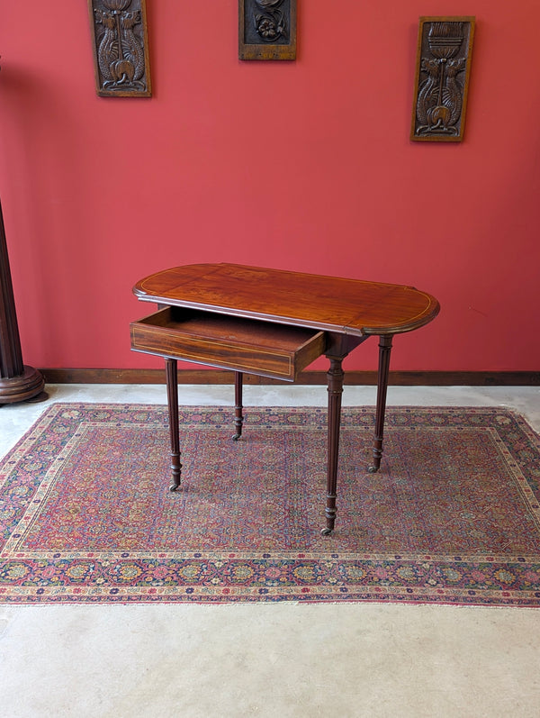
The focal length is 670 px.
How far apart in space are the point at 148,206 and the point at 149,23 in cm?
85

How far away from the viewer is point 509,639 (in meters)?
1.93

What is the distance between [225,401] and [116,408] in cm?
55

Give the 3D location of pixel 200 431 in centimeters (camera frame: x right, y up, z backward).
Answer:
(-33, -34, -312)

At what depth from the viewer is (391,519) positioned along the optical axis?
248cm

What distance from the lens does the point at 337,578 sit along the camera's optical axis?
2166 mm

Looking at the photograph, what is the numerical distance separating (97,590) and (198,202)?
2.01m

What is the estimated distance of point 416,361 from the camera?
3643mm

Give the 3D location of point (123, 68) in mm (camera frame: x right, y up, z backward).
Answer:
(-698, 1387, -3186)

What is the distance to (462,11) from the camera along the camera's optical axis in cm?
308

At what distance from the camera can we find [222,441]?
3.04 metres

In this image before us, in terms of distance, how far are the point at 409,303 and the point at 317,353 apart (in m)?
0.42

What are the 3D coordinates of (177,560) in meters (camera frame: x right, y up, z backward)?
(-0.31, -0.68, -2.25)

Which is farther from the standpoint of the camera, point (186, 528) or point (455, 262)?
point (455, 262)

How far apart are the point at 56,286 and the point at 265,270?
1.36m

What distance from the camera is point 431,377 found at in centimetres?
365

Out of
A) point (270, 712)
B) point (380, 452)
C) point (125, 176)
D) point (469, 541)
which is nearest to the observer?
point (270, 712)

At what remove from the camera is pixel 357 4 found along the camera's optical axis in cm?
308

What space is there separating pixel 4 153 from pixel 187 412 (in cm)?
158

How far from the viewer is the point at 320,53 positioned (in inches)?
124

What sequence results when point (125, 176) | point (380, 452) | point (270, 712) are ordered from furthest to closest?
point (125, 176) > point (380, 452) > point (270, 712)

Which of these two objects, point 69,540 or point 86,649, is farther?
point 69,540

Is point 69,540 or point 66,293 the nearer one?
point 69,540
